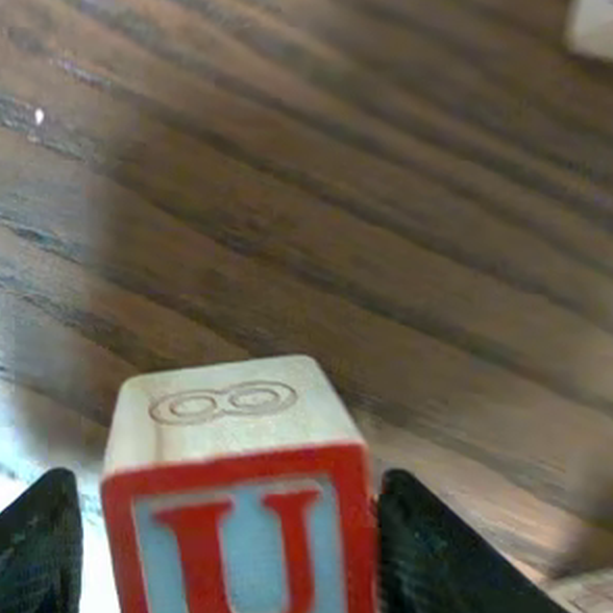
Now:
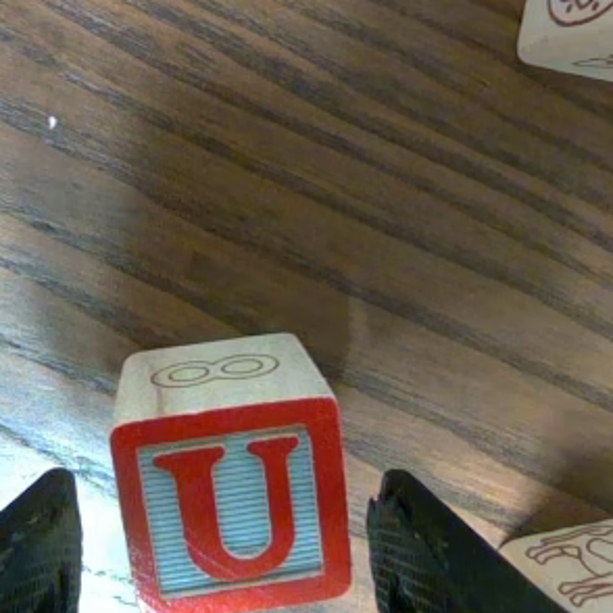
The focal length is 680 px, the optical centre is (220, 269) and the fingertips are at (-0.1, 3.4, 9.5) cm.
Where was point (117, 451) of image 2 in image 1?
[110, 503]
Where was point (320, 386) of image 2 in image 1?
[344, 425]
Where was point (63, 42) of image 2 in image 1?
[52, 26]
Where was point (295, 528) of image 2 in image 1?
[315, 595]
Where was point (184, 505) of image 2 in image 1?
[187, 568]
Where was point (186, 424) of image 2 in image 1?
[190, 471]
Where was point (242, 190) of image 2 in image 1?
[256, 196]
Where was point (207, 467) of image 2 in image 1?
[214, 523]
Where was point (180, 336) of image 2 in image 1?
[183, 358]
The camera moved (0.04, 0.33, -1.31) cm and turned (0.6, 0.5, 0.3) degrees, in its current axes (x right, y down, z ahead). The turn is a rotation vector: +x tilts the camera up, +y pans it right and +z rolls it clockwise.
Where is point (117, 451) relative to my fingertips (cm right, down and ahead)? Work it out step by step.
Same point in image 1: (110, 503)
Lens distortion: small
Without the rotation = (110, 503) rotated by (-0.6, -0.5, -0.3) degrees = (105, 512)
Disparity in y = 512 - 451 = 61 px
Pixels from centre = 512 - 269 = 243 px
Depth = (focal length * move down - pixels from centre * move ahead) / disparity = (680 * 0.33 - 243 * (-1.31)) / 61 = (224.4 - (-318.33)) / 61 = 542.73 / 61 = 8.9 cm
Right of the camera = (x - centre x) * depth / focal length = (117 - 220) * 8.9 / 680 = -1.3 cm
Down from the camera = (y - centre y) * depth / focal length = (451 - 269) * 8.9 / 680 = 2.4 cm
Offset = (right, down, depth) - fingertips = (-1.3, 2.4, 8.9) - (-0.1, 3.4, 9.5) = (-1.2, -1.0, -0.6) cm
Would the fingertips close on that exact spot? maybe
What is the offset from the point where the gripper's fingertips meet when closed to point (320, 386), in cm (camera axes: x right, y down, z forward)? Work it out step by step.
Same point in image 1: (344, 425)
Lens distortion: small
Without the rotation = (344, 425) rotated by (-0.6, -0.5, -0.3) degrees = (339, 432)
Disparity in y = 432 - 386 = 46 px
Pixels from centre = 432 - 269 = 163 px
Depth = (focal length * move down - pixels from centre * move ahead) / disparity = (680 * 0.33 - 163 * (-1.31)) / 46 = (224.4 - (-213.53)) / 46 = 437.93 / 46 = 9.5 cm
Right of the camera = (x - centre x) * depth / focal length = (320 - 220) * 9.5 / 680 = 1.4 cm
Down from the camera = (y - centre y) * depth / focal length = (386 - 269) * 9.5 / 680 = 1.6 cm
Offset = (right, down, depth) - fingertips = (1.4, 1.6, 9.5) - (-0.1, 3.4, 9.5) = (1.5, -1.8, 0.0) cm
Would the fingertips close on that exact spot? maybe
